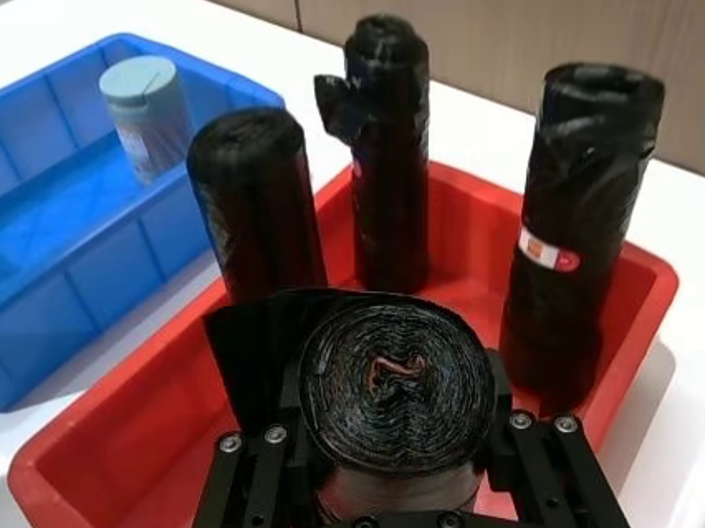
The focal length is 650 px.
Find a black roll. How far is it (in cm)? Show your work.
Position in the image: (247, 169)
Edges: (202, 213), (311, 192)
Apparent span = √((311 − 202)² + (213 − 192)²) = 111 px
True span ≈ 4.0 cm
Depth = focal length × true span / apparent span = 650 × 4.0 / 111 = 23.4 cm
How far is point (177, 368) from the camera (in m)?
0.288
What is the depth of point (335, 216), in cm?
35.4
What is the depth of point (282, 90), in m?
0.558
